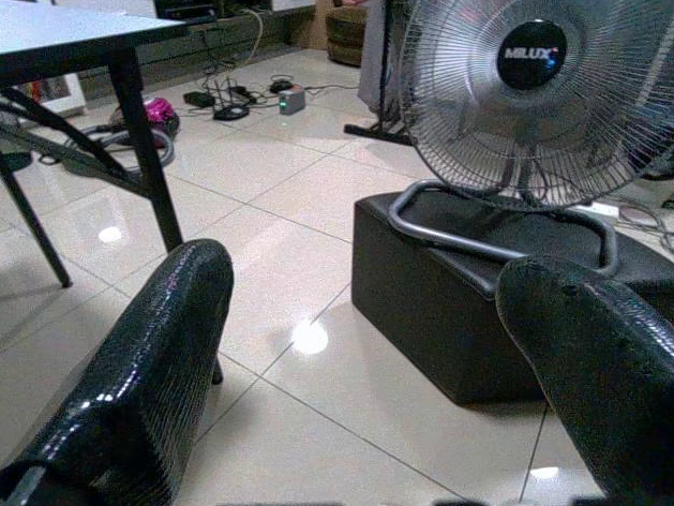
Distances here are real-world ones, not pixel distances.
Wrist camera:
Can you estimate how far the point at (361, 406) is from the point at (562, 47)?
~71.6 centimetres
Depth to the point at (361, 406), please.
~89.2 centimetres
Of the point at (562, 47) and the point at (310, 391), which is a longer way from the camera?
the point at (310, 391)
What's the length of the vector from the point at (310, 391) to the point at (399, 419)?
~19.0 centimetres
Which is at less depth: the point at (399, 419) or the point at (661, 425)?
the point at (661, 425)
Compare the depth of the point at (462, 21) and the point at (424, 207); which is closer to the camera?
the point at (462, 21)
